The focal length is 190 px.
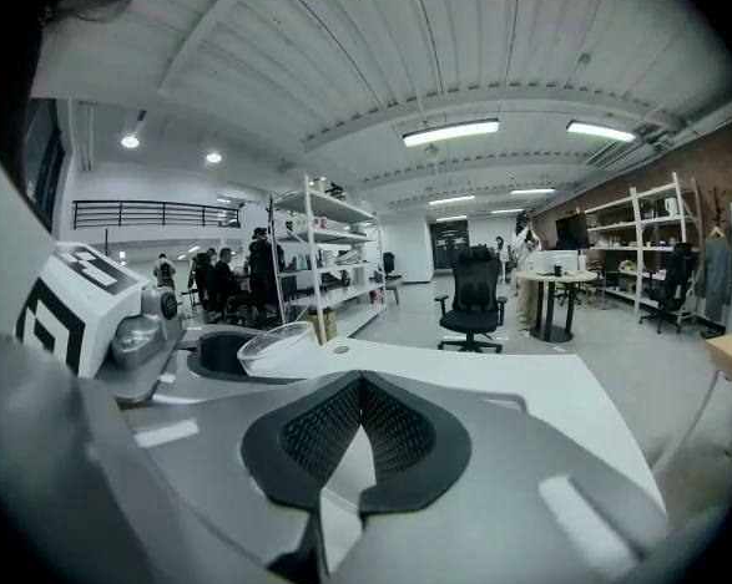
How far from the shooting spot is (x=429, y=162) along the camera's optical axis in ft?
7.573

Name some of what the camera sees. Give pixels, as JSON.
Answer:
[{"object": "cup", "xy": [281, 346]}]

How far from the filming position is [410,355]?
0.383 meters

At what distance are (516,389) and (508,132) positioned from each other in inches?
104.85

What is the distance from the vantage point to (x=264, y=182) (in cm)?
427.6

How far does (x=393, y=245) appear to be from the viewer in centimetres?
404.7

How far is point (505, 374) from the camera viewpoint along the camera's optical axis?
26.0 cm

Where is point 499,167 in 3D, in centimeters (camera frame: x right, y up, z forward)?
(192.0, 177.7, 204.9)

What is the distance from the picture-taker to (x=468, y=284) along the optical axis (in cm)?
130.5

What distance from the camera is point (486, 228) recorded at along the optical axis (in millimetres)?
3606

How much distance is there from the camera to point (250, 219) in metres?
4.929

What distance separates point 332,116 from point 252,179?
4194 mm

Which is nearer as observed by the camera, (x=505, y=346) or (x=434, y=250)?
(x=505, y=346)

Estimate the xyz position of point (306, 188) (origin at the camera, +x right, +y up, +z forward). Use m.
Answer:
(-0.430, 0.740, 1.208)

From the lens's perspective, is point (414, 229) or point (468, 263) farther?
point (414, 229)

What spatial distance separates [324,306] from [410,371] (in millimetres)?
1130

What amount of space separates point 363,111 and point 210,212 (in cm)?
529.7

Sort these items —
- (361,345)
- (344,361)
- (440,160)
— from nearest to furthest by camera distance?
1. (344,361)
2. (361,345)
3. (440,160)
